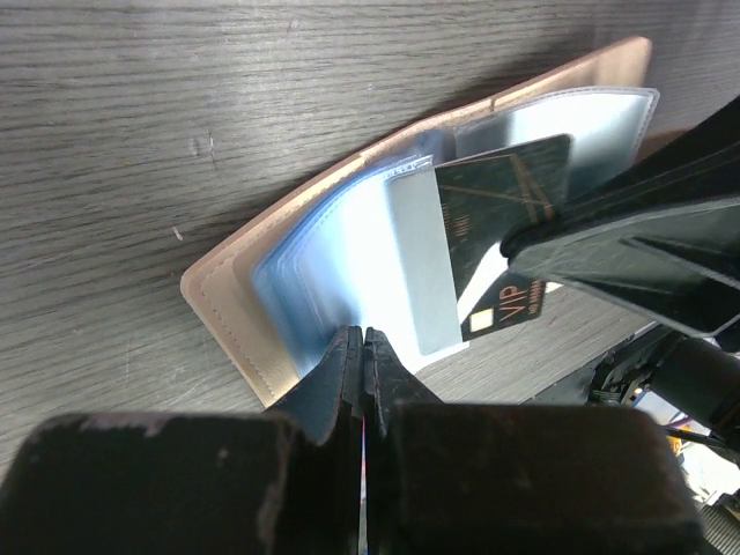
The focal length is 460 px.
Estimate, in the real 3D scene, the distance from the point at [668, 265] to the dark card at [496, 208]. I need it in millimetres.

around 65 millimetres

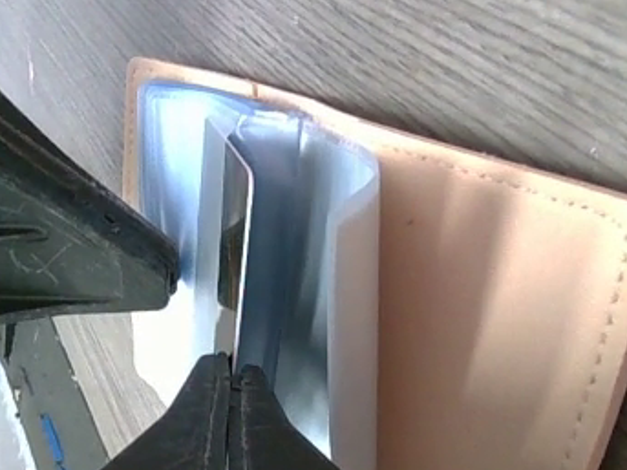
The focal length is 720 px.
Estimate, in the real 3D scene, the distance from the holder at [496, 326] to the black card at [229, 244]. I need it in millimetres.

around 66 millimetres

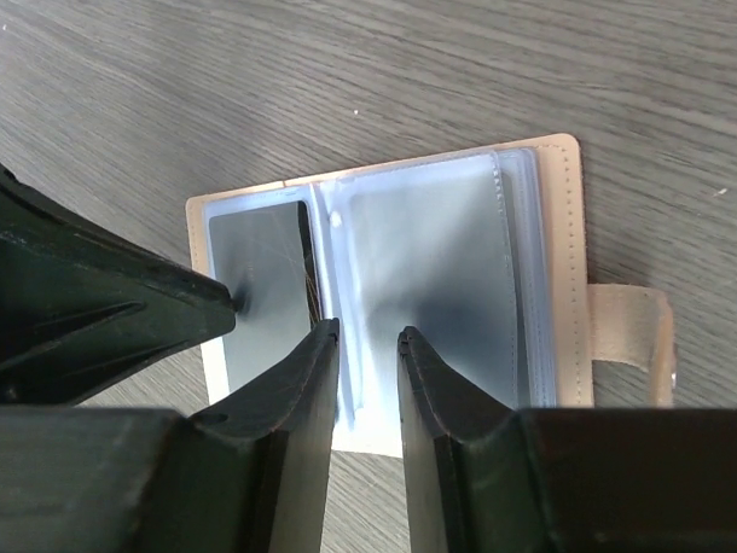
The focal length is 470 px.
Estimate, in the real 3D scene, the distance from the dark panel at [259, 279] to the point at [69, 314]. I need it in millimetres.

around 65 millimetres

